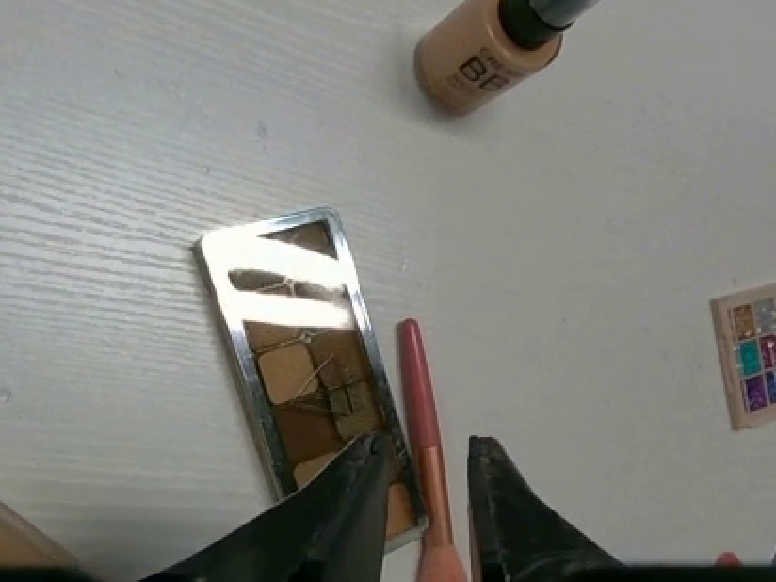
Which of the frosted beige bottle at (501, 34) or the brown palette at (281, 275) survives longer if the picture is cropped downward from its top?
Answer: the brown palette
Taking the top-left corner as the origin, which would have the minimum y pixel coordinate, the brown palette at (281, 275) or the frosted beige bottle at (501, 34)?
Answer: the frosted beige bottle
Reading this image like a line of English text, which would you reach first, the brown palette at (281, 275) or the frosted beige bottle at (501, 34)?
Answer: the brown palette
If the photo is rotated 180 degrees, on which side of the brown palette at (281, 275) does the frosted beige bottle at (501, 34) appear, left or right?
Answer: left
